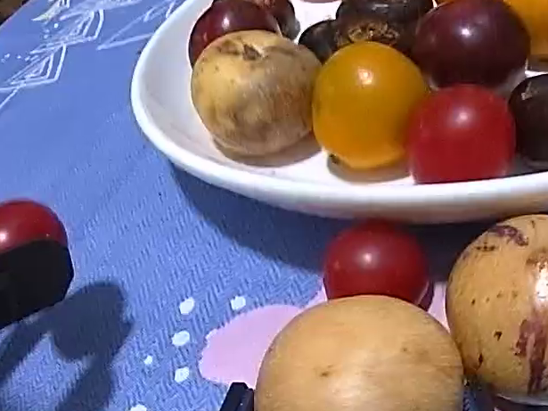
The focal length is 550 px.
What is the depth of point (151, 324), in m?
0.164
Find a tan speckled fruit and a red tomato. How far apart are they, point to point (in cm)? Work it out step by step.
Tan speckled fruit: pixel (539, 291), depth: about 10.4 cm
Red tomato: pixel (460, 127), depth: about 13.5 cm
Gap in the image plane: about 4.1 cm
Depth gap = 13.5 - 10.4 = 3.1 cm
Total distance = sqrt(gap in the image plane^2 + depth gap^2) = sqrt(4.1^2 + 3.1^2) = 5.1 cm
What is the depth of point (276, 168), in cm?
18.0
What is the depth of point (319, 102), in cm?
15.7
